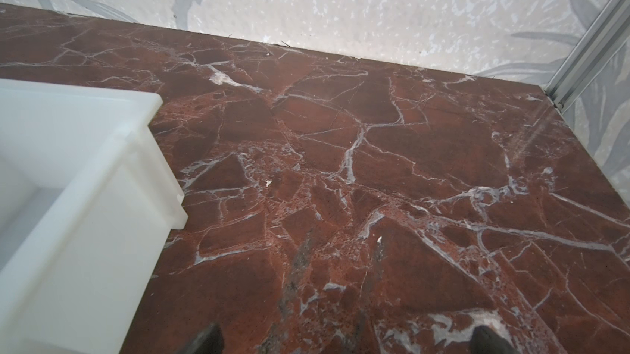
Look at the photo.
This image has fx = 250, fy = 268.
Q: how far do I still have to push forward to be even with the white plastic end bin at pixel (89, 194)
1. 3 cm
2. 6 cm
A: 1.
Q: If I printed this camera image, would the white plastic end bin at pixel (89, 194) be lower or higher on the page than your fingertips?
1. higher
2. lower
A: 1.
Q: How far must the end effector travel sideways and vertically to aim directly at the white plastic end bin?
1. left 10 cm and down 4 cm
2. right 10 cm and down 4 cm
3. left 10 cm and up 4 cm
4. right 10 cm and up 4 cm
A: 3.
